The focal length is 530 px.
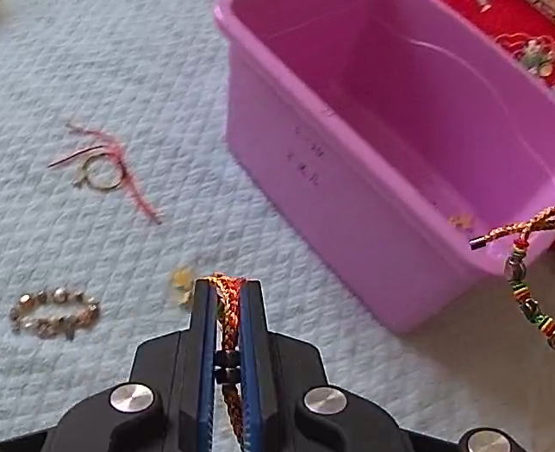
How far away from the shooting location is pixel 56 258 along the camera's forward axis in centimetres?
48.9

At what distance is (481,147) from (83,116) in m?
0.470

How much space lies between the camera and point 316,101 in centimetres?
40.7

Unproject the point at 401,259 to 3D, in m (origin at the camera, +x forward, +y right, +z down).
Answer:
(0.432, 0.103, 0.029)

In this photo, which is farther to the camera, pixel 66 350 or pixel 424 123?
pixel 424 123

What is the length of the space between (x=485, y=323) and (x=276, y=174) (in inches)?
11.09

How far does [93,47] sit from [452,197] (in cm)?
50.8

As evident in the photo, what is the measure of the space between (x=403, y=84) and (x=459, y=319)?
290mm

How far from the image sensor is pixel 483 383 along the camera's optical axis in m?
0.507

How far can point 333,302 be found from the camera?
20.79 inches

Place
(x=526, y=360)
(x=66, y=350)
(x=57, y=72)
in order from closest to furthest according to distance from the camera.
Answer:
(x=66, y=350) < (x=526, y=360) < (x=57, y=72)

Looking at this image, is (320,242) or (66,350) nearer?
(66,350)

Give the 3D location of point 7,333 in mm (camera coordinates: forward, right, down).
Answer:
(437, -245, 105)

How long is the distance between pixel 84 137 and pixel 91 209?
9.9cm

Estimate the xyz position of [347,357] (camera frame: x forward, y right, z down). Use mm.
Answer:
(500, 69, 128)

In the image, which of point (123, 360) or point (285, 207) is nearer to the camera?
point (123, 360)

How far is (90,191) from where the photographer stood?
53.8 centimetres

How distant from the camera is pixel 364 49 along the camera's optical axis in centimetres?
64.2

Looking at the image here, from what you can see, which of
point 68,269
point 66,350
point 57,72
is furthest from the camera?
point 57,72

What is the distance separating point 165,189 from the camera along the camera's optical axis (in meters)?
0.559

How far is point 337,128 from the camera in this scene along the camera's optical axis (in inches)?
15.62

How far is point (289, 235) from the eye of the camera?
56.0cm

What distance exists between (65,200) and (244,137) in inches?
7.94
